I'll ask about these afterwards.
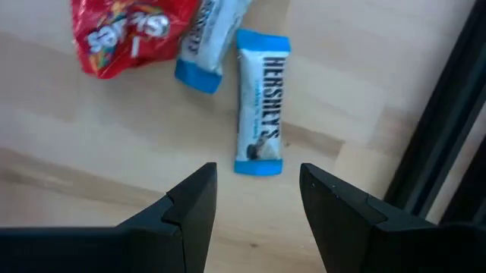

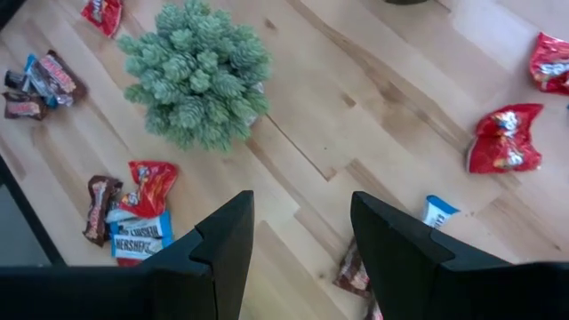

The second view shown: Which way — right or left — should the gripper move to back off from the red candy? left
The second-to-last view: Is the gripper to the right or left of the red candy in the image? right
